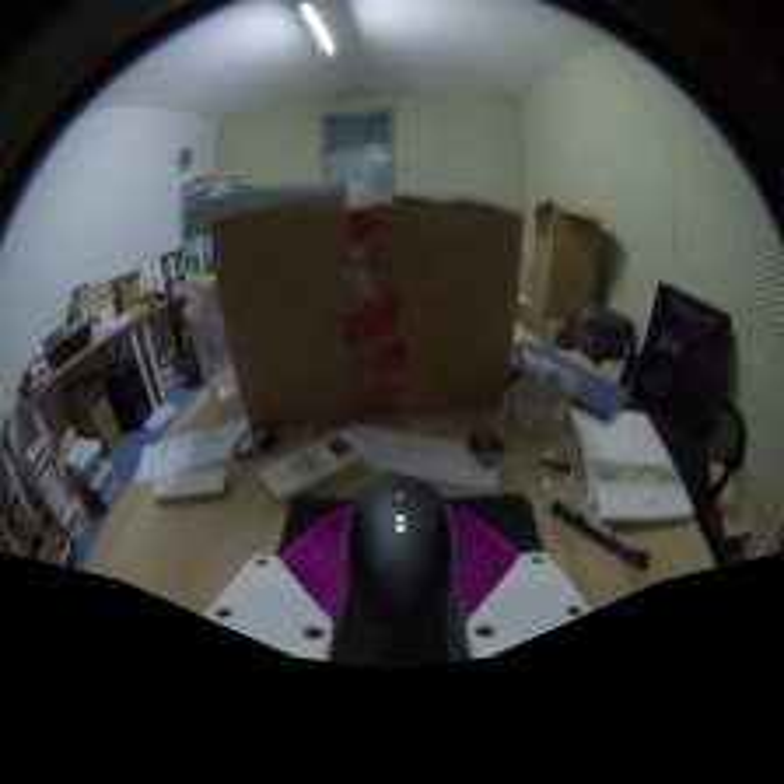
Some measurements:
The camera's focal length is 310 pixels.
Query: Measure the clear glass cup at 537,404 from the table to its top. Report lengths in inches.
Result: It's 2.0 inches tall.
